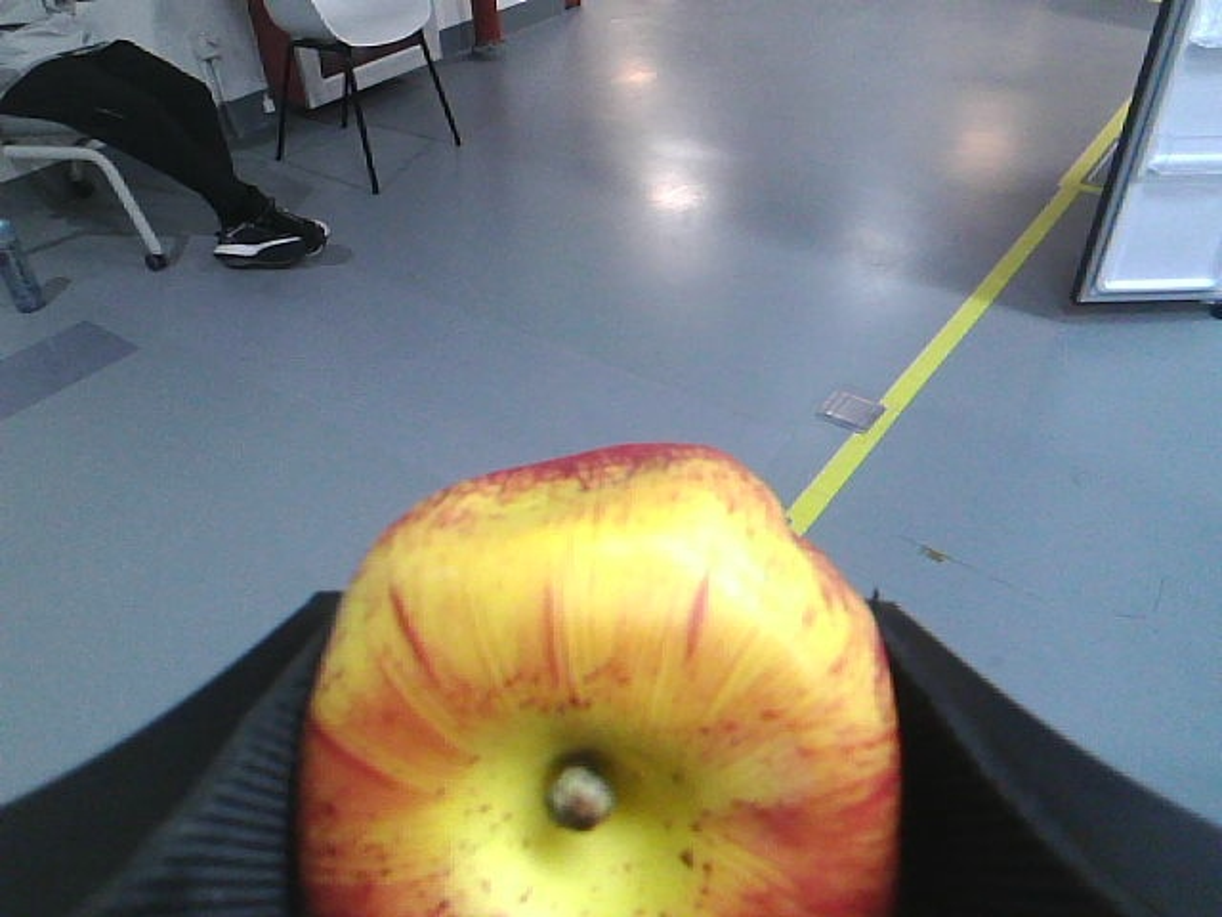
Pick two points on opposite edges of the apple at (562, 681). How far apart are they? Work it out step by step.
Real size: about 5.8 cm
Opposite edges: (317, 681), (890, 681)
Size in pixels = 890 - 317 = 573 px
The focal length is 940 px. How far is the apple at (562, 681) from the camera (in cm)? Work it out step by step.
Depth = focal length * real size / size in pixels = 940 * 5.8 / 573 = 9.5 cm
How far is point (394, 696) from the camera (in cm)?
9.1
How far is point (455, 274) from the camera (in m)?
2.633
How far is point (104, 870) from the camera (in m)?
0.066
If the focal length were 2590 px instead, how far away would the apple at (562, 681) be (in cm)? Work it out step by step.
Depth = focal length * real size / size in pixels = 2590 * 5.8 / 573 = 26.2 cm
